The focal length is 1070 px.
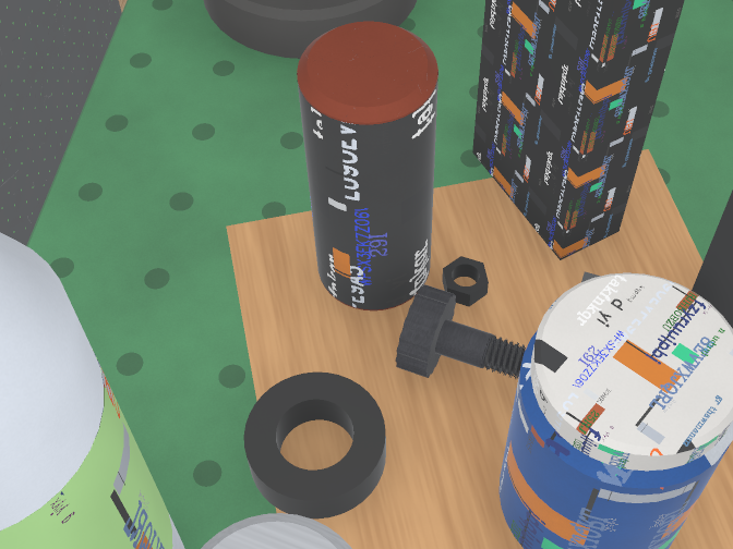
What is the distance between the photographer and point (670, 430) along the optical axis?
32.7 centimetres

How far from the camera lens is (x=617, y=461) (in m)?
0.331

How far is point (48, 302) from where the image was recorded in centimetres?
26.7

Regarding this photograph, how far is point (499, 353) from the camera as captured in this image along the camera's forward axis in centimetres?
45.1

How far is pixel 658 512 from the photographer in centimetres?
35.7

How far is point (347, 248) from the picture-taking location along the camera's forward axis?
17.79 inches

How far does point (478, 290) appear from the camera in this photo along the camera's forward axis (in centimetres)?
48.6

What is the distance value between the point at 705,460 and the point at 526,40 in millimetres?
194

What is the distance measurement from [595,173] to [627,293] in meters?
0.116

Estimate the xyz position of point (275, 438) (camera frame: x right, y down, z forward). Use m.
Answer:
(-0.037, 0.067, 0.436)

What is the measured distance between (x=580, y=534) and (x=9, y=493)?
201 millimetres

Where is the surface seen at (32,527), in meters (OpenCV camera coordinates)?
(-0.089, 0.068, 0.287)

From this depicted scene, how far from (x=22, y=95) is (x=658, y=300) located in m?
0.757

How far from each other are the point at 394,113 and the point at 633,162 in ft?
0.451

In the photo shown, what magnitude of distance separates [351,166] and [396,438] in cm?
12.4

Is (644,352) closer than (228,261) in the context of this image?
Yes

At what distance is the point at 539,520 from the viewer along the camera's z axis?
15.35 inches

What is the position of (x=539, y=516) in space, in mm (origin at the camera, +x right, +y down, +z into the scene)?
(63, 89, 388)

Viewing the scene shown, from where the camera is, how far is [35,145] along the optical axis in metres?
1.007

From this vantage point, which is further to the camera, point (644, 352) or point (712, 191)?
point (712, 191)
